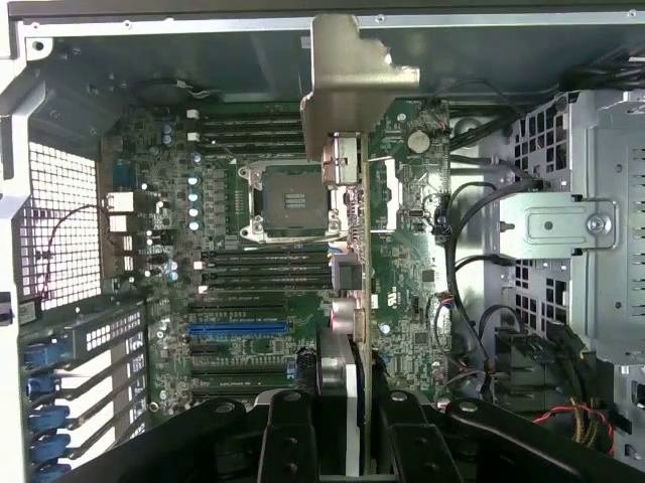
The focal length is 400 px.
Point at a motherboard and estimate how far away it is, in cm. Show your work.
Pixel: (229, 230)
Endpoints: (111, 265), (440, 246)
Apparent size = sqrt((440 - 111)^2 + (265 - 246)^2) = 330 px
Physical size ≈ 29.7 cm
Depth = focal length * physical size / apparent size = 400 * 29.7 / 330 = 36.0 cm
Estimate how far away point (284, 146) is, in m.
0.361
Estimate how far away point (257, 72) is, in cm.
29.5
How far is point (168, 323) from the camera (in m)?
0.370
